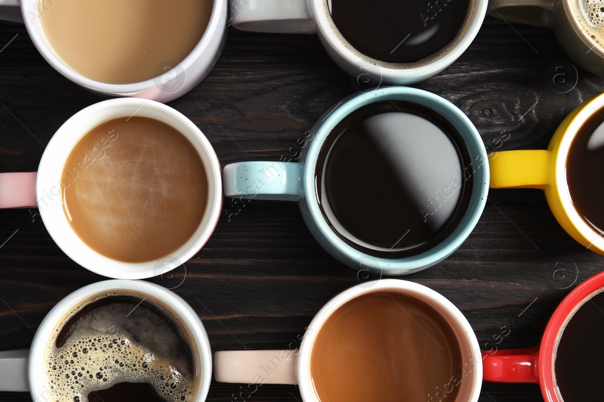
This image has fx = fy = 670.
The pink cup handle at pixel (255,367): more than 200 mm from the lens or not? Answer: Yes
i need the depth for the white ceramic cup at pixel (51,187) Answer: Around 297 mm
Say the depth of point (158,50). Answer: Around 316 mm
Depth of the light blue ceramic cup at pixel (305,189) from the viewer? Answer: Around 285 mm
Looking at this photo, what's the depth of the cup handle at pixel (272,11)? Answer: Around 295 mm
